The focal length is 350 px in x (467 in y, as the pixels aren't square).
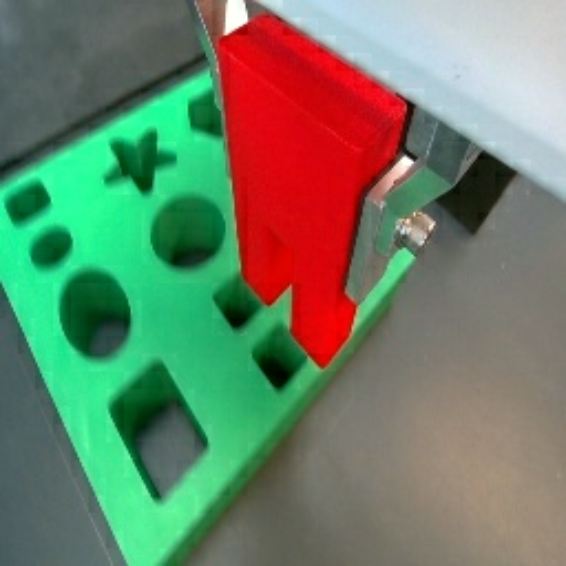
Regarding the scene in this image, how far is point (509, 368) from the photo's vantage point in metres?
0.280

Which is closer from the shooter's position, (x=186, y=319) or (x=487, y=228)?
(x=186, y=319)

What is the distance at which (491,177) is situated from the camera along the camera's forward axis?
0.301 meters

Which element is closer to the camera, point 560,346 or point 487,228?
point 560,346

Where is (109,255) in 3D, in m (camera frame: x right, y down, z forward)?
(-0.113, -0.015, 0.234)

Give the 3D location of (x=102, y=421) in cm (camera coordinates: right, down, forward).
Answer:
(-9.6, 5.6, 19.0)

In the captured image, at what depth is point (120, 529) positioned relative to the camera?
0.169m

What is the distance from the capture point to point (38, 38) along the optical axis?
32.5cm

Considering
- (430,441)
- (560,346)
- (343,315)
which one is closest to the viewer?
(343,315)

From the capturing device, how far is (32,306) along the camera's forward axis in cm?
21.4

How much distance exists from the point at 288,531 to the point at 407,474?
0.088 m

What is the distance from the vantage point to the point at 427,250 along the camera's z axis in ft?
1.064

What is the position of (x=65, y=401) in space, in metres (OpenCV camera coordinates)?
(-0.118, 0.049, 0.193)

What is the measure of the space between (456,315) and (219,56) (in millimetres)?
263

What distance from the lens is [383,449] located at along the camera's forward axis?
0.245 metres

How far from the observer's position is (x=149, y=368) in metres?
0.207

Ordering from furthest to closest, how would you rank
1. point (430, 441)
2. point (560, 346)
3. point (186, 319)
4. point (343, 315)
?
point (560, 346) > point (430, 441) > point (186, 319) > point (343, 315)

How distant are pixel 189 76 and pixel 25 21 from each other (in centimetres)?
15.6

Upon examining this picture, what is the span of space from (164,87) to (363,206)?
0.354 m

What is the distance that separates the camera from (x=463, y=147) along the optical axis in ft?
0.273

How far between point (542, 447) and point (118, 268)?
0.320 m

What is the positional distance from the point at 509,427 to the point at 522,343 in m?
0.063
